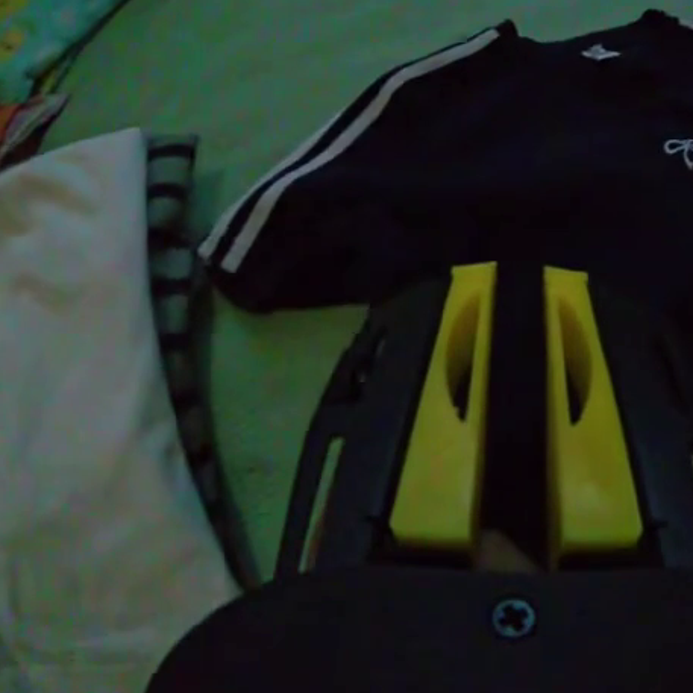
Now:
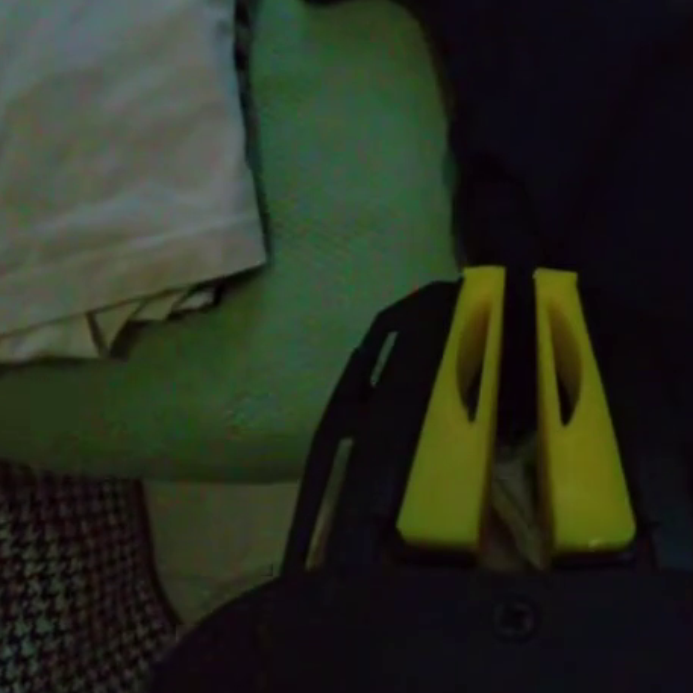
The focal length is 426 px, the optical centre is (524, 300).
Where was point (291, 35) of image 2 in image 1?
[251, 400]
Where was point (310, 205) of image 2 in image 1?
hidden
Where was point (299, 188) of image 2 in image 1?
hidden
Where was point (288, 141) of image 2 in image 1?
[276, 543]
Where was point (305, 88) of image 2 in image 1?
[278, 479]
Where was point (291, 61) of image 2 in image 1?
[257, 439]
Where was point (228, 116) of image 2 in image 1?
[206, 558]
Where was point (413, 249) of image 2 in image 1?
hidden
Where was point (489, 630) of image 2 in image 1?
on the gripper
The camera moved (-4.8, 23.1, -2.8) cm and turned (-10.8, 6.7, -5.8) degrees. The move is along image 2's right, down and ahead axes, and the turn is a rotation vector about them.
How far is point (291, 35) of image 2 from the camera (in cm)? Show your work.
Same point in image 1: (251, 400)
Lens distortion: too large to triangulate
Depth by eye ≈ 29.6 cm
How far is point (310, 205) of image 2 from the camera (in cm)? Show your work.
Same point in image 1: hidden, so can't triangulate
Depth by eye ≈ 28.4 cm
